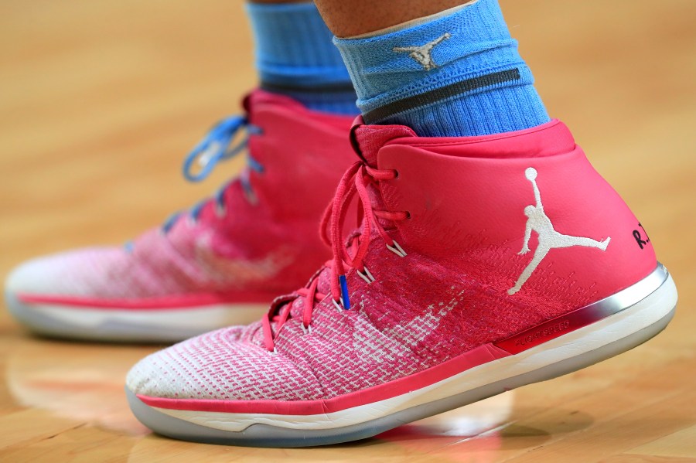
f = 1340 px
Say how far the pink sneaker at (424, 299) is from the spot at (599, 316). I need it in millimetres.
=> Close to 95 mm.
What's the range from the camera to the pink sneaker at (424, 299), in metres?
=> Approximately 0.737 m.
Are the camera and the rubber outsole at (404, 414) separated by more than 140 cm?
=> no
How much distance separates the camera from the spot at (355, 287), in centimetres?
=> 75.9 cm from the camera.
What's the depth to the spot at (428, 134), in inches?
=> It's about 28.9 in away.
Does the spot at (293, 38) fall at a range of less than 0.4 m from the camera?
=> no
